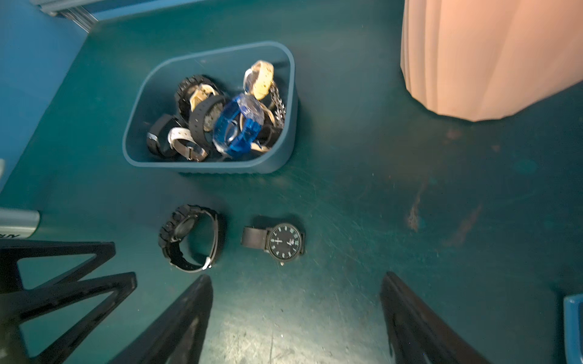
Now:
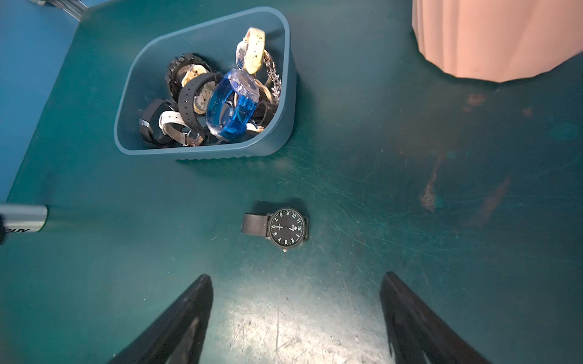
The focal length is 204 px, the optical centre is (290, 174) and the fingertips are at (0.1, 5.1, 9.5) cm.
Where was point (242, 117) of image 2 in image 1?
[247, 137]
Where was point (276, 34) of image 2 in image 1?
[281, 64]
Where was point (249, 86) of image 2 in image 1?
[256, 110]
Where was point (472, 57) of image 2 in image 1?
[449, 99]
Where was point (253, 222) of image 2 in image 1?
[253, 235]
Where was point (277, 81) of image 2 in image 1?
[280, 106]
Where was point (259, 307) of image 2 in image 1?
[254, 318]
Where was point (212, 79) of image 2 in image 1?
[221, 101]
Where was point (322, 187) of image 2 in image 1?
[318, 205]
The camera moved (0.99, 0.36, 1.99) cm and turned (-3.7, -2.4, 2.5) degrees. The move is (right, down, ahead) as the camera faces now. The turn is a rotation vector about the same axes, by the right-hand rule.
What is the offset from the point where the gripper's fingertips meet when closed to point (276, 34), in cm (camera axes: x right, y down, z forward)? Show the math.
Match in image 1: (281, 64)
Lens distortion: small, but non-square pixels can throw off triangulation
Depth ≈ 25.3 cm
Right of the camera ≈ -1.8 cm
Down from the camera ≈ -16.2 cm
From the fingertips = (right, down, depth) - fingertips = (-1.8, -16.2, 25.3) - (0.1, 5.1, 9.5) = (-1.9, -21.3, 15.8) cm
Would closing now pinch that exact spot? no
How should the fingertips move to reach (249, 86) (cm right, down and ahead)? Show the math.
Match in image 1: (256, 110)
Lens distortion: small
With the camera's turn undone = (256, 110) rotated by (3.7, 2.4, -2.5) degrees = (261, 97)
Parallax in x = 261 - 249 = 12 px
Pixels from centre = 261 - 290 = -29 px
Depth = (focal length × move right - pixels from centre × move ahead) / parallax = (204 × 0.99 - (-29) × 1.99) / 12 = (201.96 - (-57.71)) / 12 = 259.67 / 12 = 21.6 cm
Right of the camera ≈ -4.3 cm
Down from the camera ≈ -8.8 cm
From the fingertips = (right, down, depth) - fingertips = (-4.3, -8.8, 21.6) - (0.1, 5.1, 9.5) = (-4.4, -13.9, 12.1) cm
Would closing now pinch that exact spot? no
